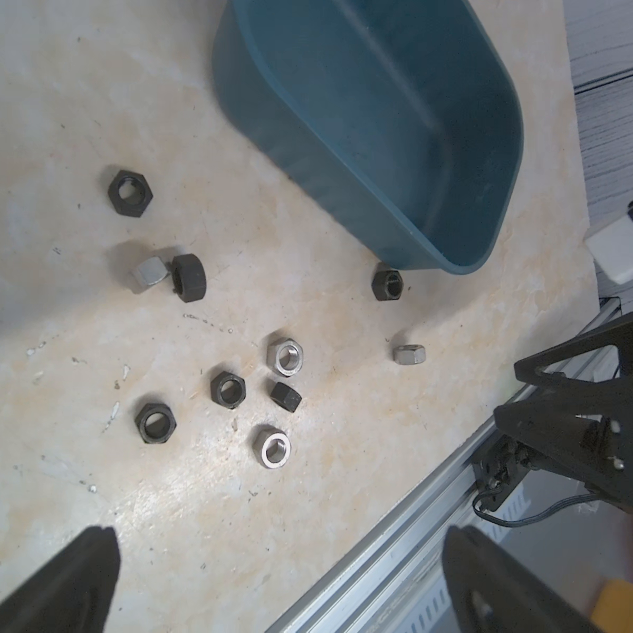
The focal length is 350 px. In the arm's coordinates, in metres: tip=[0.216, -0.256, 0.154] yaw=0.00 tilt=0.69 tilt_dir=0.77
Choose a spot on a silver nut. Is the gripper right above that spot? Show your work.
Silver nut: at (284, 350)
Where the gripper would land: (153, 420)
Gap right in the picture ≈ 0.091 m
Gap up in the picture ≈ 0.037 m
Picture right, in the arm's axes = (cos(yaw), sin(yaw)) = (cos(0.00), sin(0.00)) = (1.000, 0.000)
Picture up, in the arm's axes = (-sin(yaw), cos(yaw)) = (0.000, 1.000)
Move = gap right * picture right + gap up * picture up = 0.091 * (1.000, 0.000) + 0.037 * (0.000, 1.000) = (0.091, 0.037) m
Target = tip + move = (0.216, -0.256) + (0.091, 0.037) = (0.307, -0.219) m
Length of the move = sqrt(0.091^2 + 0.037^2) = 0.098 m
Lined up (within 0.02 m)? 0.098 >= 0.02, so no
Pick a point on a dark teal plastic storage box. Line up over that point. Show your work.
Dark teal plastic storage box: at (368, 90)
Where the gripper would land: (153, 420)
Gap right in the picture ≈ 0.169 m
Gap up in the picture ≈ 0.231 m
Picture right, in the arm's axes = (cos(yaw), sin(yaw)) = (cos(0.00), sin(0.00)) = (1.000, 0.000)
Picture up, in the arm's axes = (-sin(yaw), cos(yaw)) = (0.000, 1.000)
Move = gap right * picture right + gap up * picture up = 0.169 * (1.000, 0.000) + 0.231 * (0.000, 1.000) = (0.169, 0.231) m
Target = tip + move = (0.216, -0.256) + (0.169, 0.231) = (0.385, -0.025) m
Length of the move = sqrt(0.169^2 + 0.231^2) = 0.286 m
Lined up already (within 0.02 m)? 0.286 >= 0.02, so no
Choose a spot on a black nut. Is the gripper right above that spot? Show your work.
Black nut: at (129, 205)
Where the gripper would land: (153, 420)
Gap right in the picture ≈ -0.014 m
Gap up in the picture ≈ 0.116 m
Picture right, in the arm's axes = (cos(yaw), sin(yaw)) = (cos(0.00), sin(0.00)) = (1.000, 0.000)
Picture up, in the arm's axes = (-sin(yaw), cos(yaw)) = (0.000, 1.000)
Move = gap right * picture right + gap up * picture up = -0.014 * (1.000, 0.000) + 0.116 * (0.000, 1.000) = (-0.014, 0.116) m
Target = tip + move = (0.216, -0.256) + (-0.014, 0.116) = (0.202, -0.140) m
Length of the move = sqrt((-0.014)^2 + 0.116^2) = 0.117 m
Lined up (within 0.02 m)? 0.117 >= 0.02, so no
